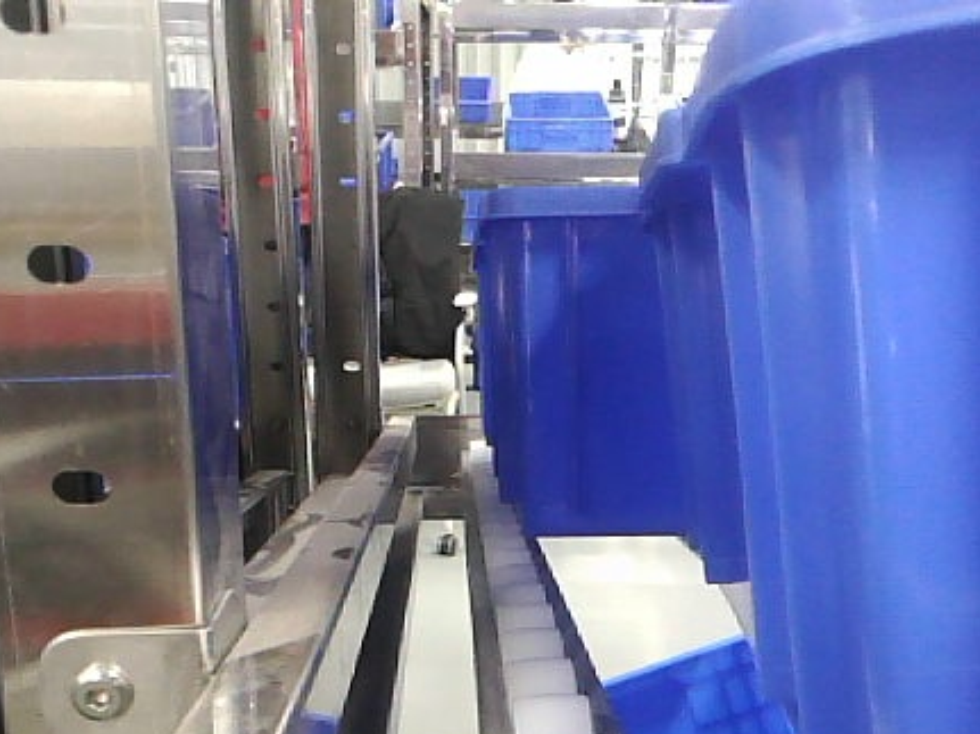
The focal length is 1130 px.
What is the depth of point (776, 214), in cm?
20.5
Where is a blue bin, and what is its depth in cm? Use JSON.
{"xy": [571, 330], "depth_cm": 53.4}
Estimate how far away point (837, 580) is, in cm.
21.4
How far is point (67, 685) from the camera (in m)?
0.264
